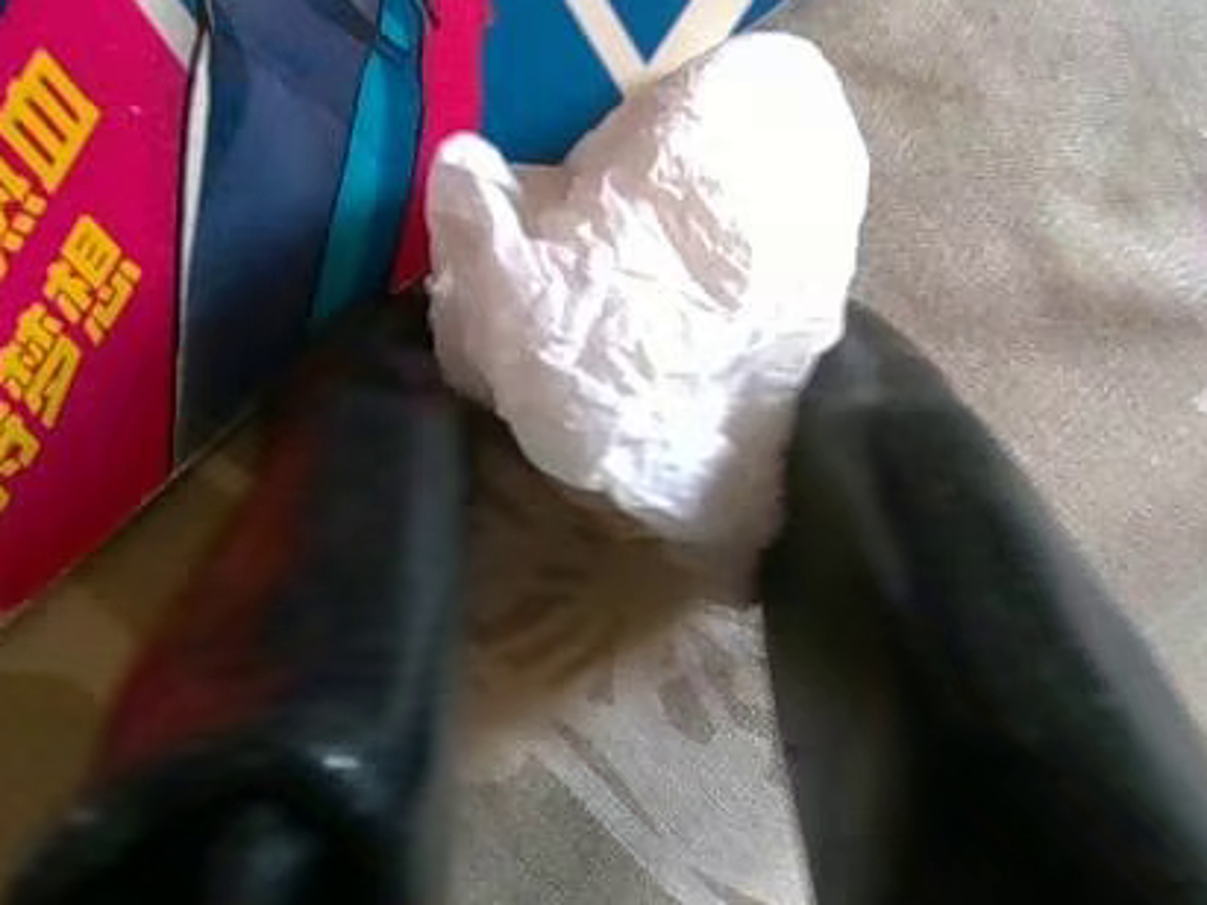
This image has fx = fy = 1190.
- In a selfie-style mirrored version of this photo, is the book on the left side?
A) no
B) yes
- A
- Along the image's horizontal, which way should someone push the white tissue to move it toward the book, left or right?
A) right
B) left
- B
